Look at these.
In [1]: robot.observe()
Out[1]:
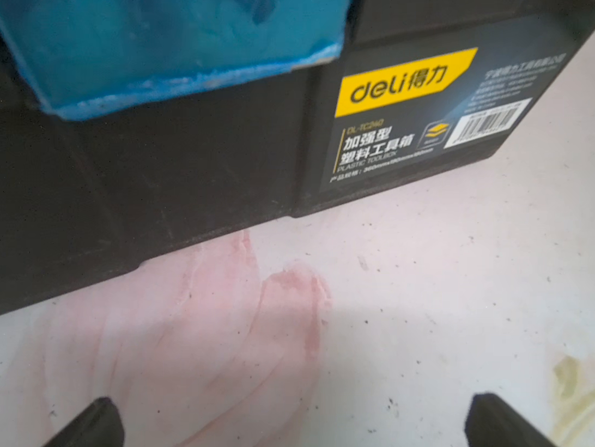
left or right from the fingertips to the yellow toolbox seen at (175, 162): Left.
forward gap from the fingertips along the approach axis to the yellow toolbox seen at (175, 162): 2 inches.
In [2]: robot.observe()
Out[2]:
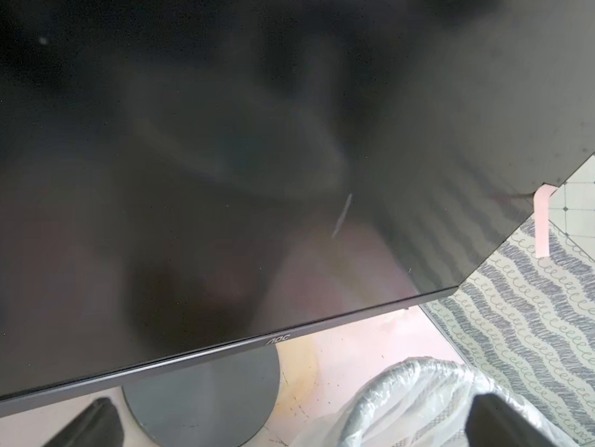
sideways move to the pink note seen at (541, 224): Right by 11 inches.
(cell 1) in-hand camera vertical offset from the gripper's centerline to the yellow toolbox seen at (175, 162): Up by 2 inches.
